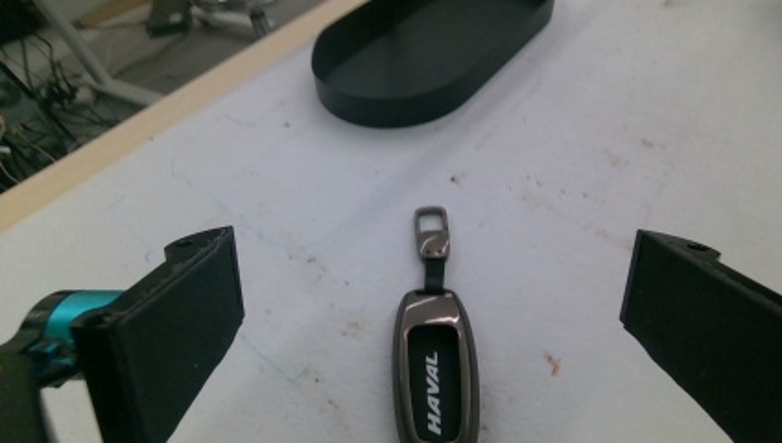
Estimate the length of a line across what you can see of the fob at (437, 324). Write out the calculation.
Real span ≈ 3.8 cm
Edges: (395, 324), (469, 324)
Span in the image = 469 - 395 = 74 px
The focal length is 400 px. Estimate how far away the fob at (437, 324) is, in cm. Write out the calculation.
Depth = focal length × real span / span in the image = 400 × 3.8 / 74 = 20.5 cm
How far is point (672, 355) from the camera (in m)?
0.08
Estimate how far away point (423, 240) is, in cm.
25.1
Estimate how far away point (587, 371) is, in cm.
20.4
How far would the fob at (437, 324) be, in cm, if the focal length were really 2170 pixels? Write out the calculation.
Depth = focal length × real span / span in the image = 2170 × 3.8 / 74 = 111.4 cm
